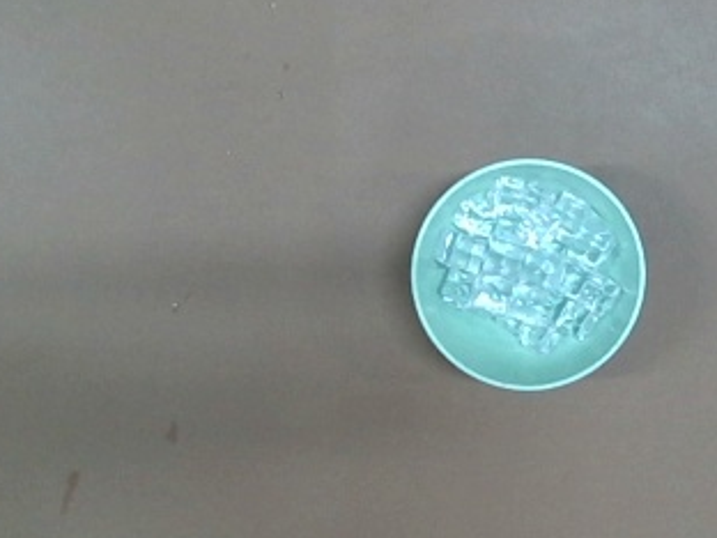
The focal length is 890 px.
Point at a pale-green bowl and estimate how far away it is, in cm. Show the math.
Pixel: (437, 318)
Opposite edges: (410, 274), (646, 274)
Size in the image = 646 - 410 = 236 px
Real size ≈ 14.0 cm
Depth = focal length * real size / size in the image = 890 * 14.0 / 236 = 52.8 cm
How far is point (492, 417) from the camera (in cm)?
58.0
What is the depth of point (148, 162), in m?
0.56
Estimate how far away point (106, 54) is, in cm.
55.2
